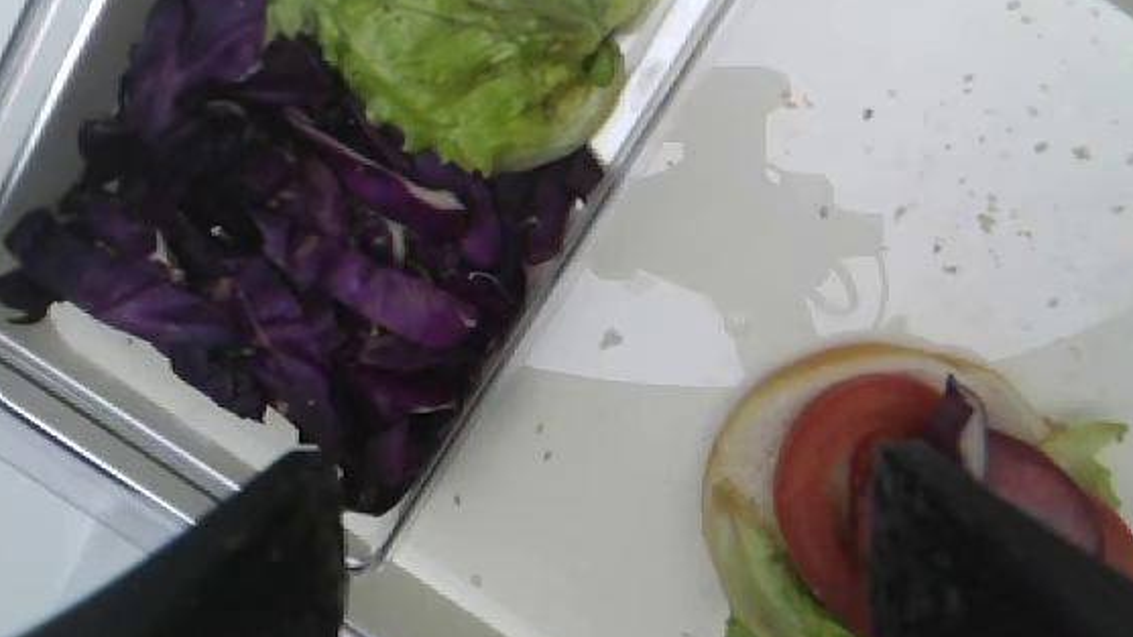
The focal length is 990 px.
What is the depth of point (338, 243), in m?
0.258
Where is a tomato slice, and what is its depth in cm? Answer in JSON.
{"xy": [826, 454], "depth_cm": 24.3}
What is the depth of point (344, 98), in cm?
25.1
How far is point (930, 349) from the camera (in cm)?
26.1
